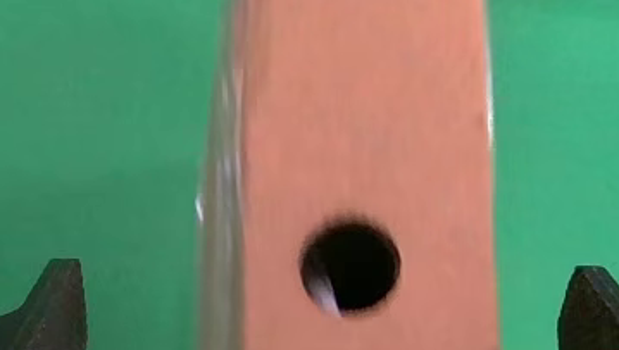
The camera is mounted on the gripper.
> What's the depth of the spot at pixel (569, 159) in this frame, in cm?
43 cm
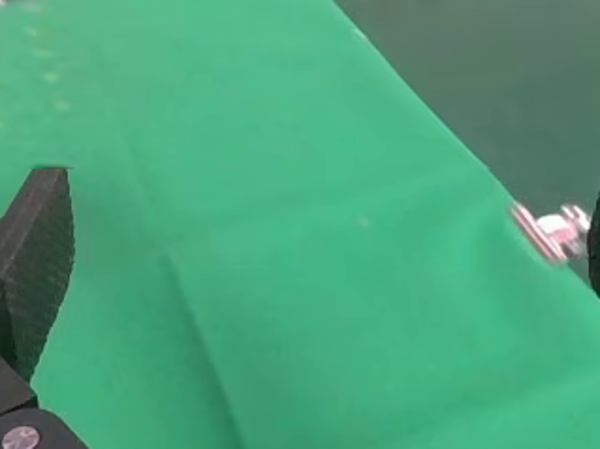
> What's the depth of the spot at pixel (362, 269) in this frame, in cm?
75 cm
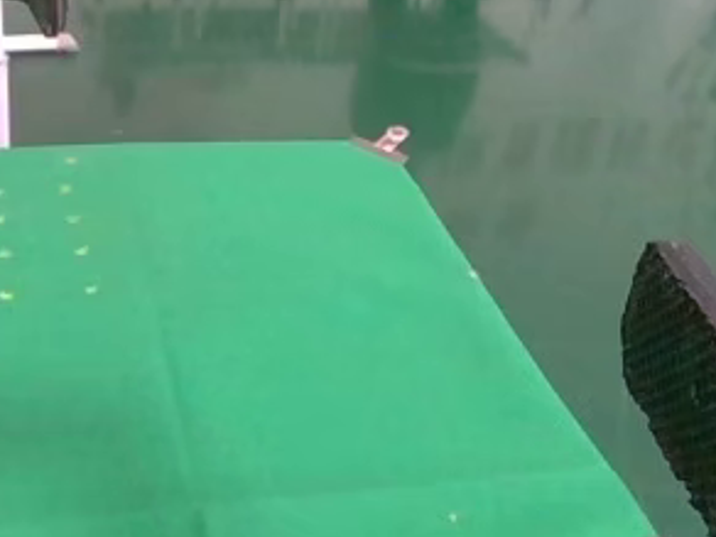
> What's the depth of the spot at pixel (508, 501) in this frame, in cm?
83 cm
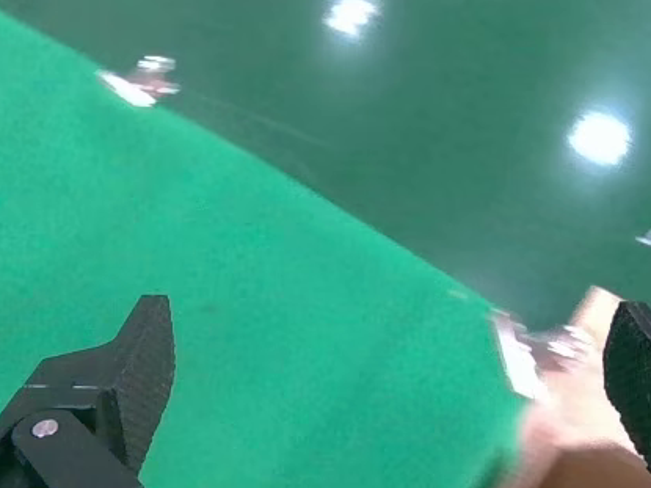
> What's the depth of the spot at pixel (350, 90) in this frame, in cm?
68 cm
